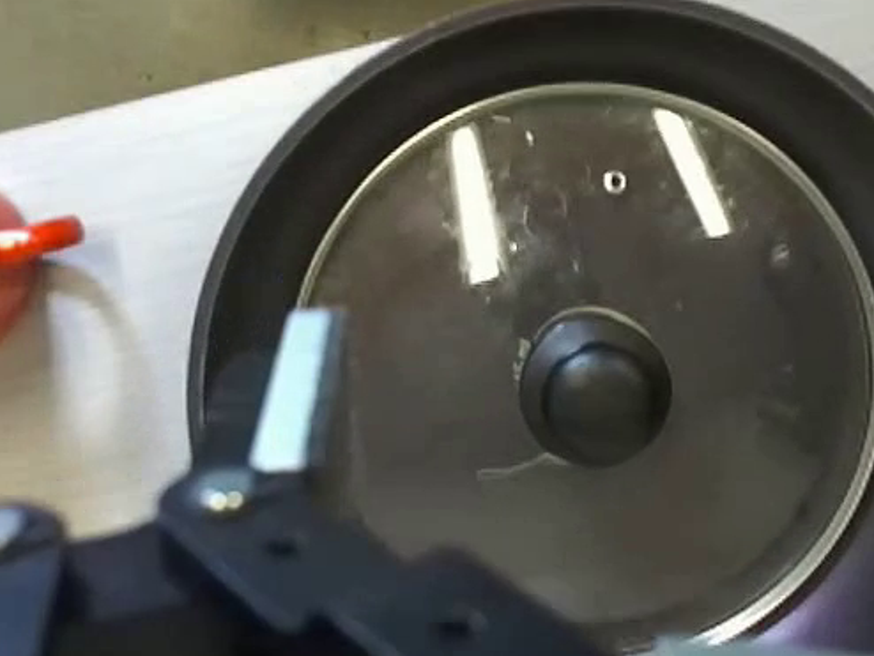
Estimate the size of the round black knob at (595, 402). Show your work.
Real size: about 6.3 cm
Opposite edges: (595, 308), (595, 465)
Size in pixels = 465 - 308 = 157 px
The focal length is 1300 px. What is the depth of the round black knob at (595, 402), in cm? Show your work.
Distance from the camera = focal length * real size / size in pixels = 1300 * 6.3 / 157 = 52.2 cm
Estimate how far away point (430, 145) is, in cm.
54.1
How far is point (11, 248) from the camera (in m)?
0.49
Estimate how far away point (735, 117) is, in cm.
53.0
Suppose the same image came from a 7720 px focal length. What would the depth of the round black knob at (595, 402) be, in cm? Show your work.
Distance from the camera = focal length * real size / size in pixels = 7720 * 6.3 / 157 = 309.8 cm
